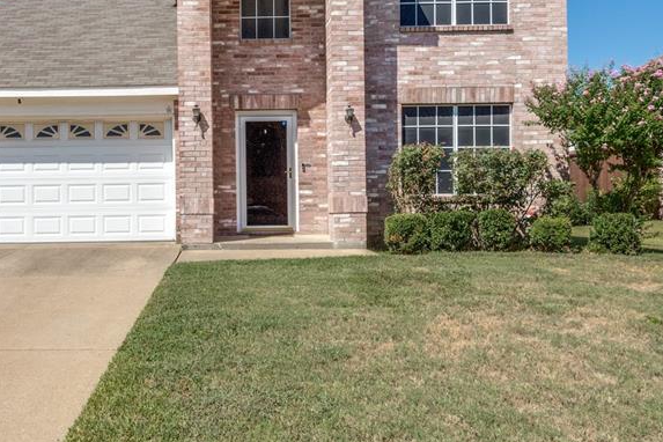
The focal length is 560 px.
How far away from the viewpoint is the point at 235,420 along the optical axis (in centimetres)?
314

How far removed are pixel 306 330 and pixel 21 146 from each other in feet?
26.1

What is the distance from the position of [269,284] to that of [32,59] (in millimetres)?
7508

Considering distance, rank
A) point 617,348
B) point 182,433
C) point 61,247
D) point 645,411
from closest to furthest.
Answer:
point 182,433, point 645,411, point 617,348, point 61,247

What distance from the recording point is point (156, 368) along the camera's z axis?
3.87 m

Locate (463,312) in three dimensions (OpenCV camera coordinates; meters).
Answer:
(1.22, 0.88, 5.71)

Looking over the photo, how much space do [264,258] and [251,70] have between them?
4.07 m

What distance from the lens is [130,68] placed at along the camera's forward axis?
10162 millimetres

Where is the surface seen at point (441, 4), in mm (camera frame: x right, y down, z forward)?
(2047, -4194, 11142)

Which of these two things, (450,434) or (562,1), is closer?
(450,434)

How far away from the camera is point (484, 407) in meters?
3.55

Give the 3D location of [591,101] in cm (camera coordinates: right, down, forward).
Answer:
(413, -197, 987)

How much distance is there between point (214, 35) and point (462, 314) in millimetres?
7485

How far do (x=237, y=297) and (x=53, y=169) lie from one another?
621 centimetres

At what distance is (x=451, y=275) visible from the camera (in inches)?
294

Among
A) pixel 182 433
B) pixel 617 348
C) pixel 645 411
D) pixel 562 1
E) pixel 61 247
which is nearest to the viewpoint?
pixel 182 433

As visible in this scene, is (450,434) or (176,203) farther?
(176,203)

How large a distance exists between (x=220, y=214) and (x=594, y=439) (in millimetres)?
8276

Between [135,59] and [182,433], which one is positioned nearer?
[182,433]

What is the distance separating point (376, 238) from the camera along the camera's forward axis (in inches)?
423

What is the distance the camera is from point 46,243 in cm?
995

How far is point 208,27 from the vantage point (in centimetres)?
962

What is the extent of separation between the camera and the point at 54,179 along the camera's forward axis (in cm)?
1003
